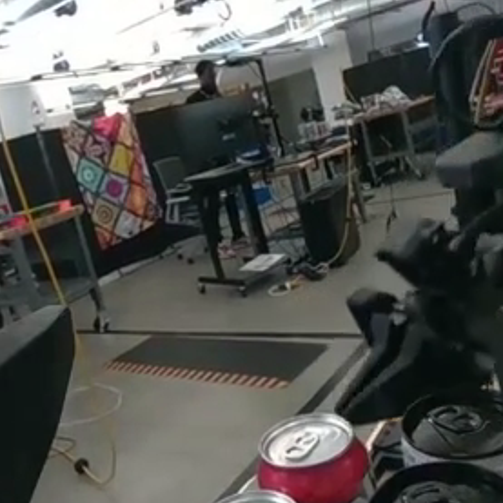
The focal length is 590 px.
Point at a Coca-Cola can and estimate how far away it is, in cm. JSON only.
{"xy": [313, 453], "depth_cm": 31.7}
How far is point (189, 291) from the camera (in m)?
4.803
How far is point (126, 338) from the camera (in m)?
4.082
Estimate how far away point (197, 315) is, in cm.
421.7
